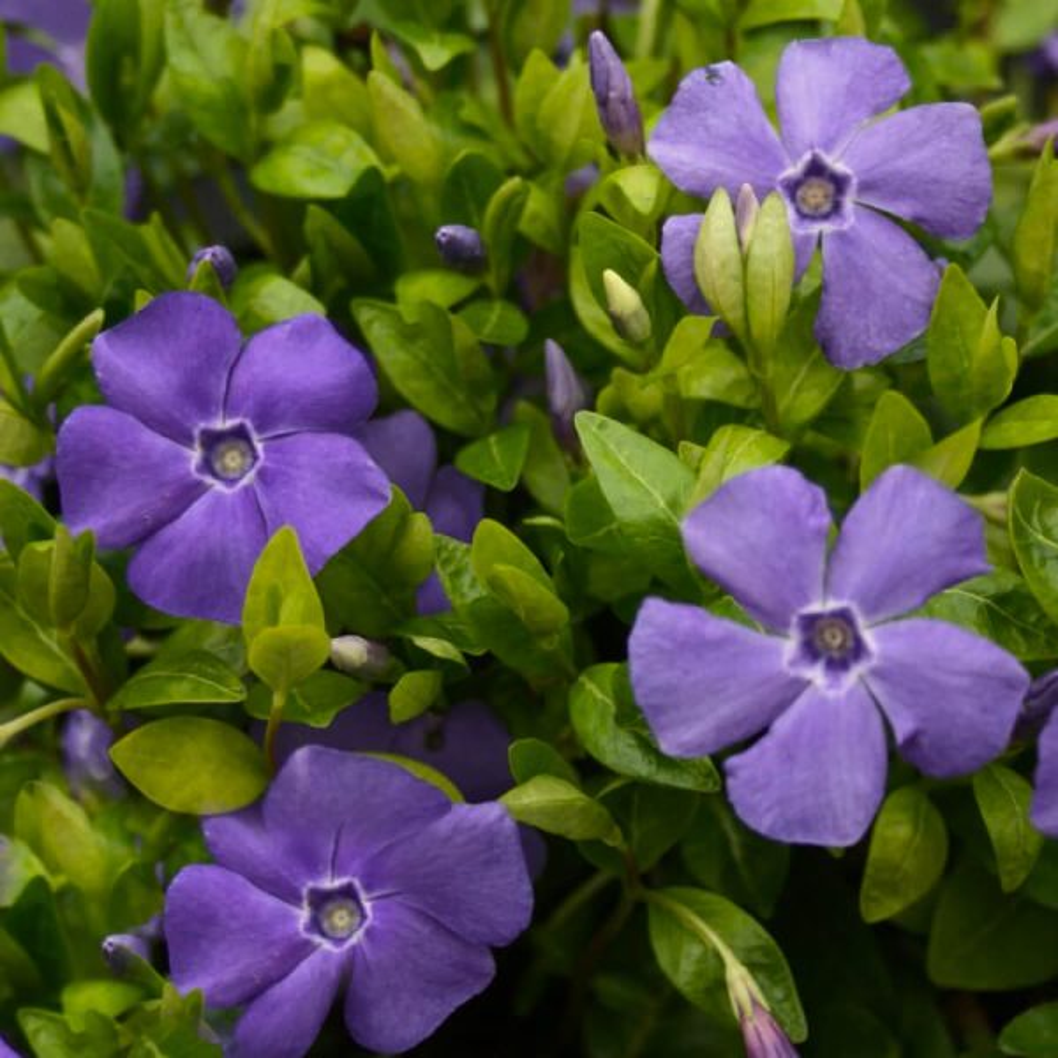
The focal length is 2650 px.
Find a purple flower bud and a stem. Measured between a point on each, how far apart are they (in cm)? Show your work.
Purple flower bud: at (614, 97), depth ≈ 22.0 cm
Stem: at (274, 723), depth ≈ 20.8 cm
Gap across the image ≈ 5.8 cm
Depth gap = 22.0 − 20.8 = 1.2 cm
Straight-line distance = √(gap across the image² + depth gap²) = √(5.8² + 1.2²) = 5.9 cm
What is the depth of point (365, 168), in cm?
23.4
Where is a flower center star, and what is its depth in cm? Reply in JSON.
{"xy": [819, 194], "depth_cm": 21.7}
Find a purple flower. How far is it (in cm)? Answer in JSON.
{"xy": [824, 651], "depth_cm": 19.6}
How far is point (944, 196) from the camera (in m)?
0.215
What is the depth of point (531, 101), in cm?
23.8
